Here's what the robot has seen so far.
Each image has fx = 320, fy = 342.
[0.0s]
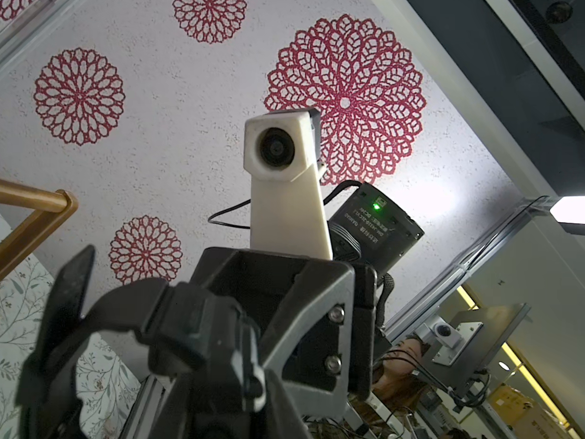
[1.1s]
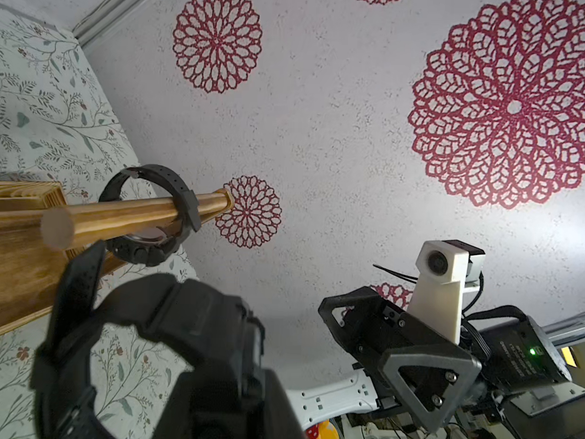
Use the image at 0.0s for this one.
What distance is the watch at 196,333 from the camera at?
about 84 mm
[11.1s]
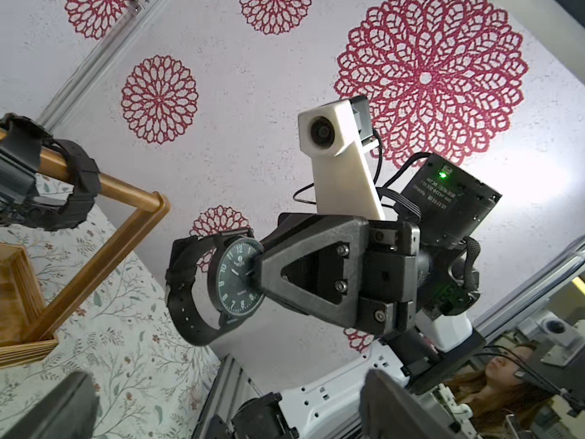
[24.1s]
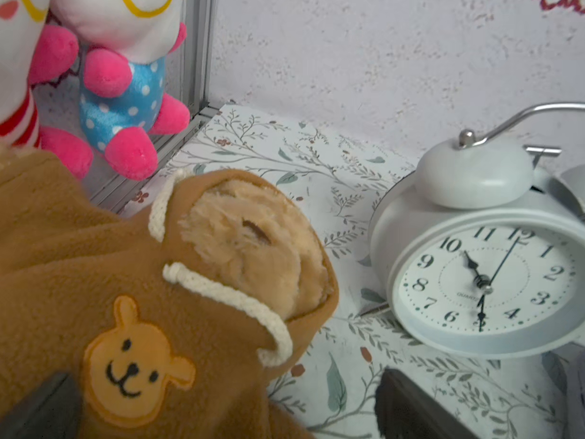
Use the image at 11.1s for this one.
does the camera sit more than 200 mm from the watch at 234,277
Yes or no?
no
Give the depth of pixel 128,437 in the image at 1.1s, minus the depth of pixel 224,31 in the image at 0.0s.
-324 mm
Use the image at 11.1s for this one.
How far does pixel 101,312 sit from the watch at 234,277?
about 455 mm
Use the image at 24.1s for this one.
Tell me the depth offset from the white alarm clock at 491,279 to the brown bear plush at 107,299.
about -95 mm
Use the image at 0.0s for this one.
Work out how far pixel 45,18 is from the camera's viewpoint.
about 602 mm
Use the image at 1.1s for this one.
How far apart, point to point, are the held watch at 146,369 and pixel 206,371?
about 460 mm
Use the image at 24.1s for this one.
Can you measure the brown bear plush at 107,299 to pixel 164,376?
about 32 mm
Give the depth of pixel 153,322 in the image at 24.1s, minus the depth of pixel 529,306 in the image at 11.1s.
-655 mm
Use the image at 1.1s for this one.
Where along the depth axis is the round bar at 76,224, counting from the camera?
about 129 mm
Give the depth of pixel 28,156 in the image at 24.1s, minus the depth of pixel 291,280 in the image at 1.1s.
-697 mm
